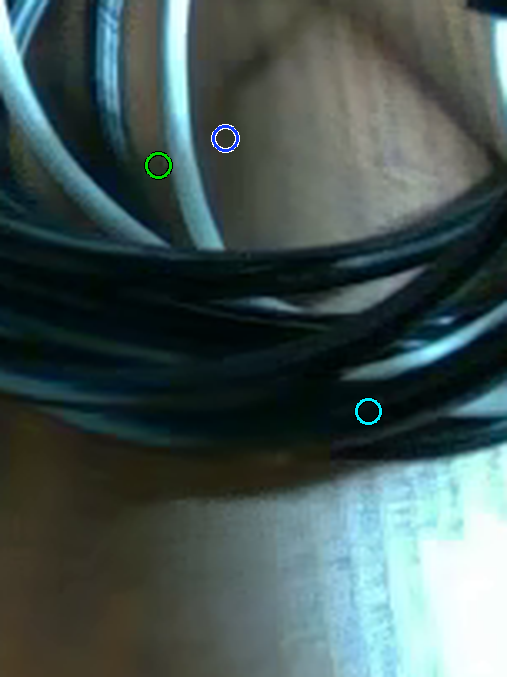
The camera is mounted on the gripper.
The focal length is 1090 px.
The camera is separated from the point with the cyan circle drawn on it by 0.11 m.
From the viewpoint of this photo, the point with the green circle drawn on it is 0.13 m away.
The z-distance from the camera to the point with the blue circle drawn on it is 0.13 m.
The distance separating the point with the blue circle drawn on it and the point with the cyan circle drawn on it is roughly 0.05 m.
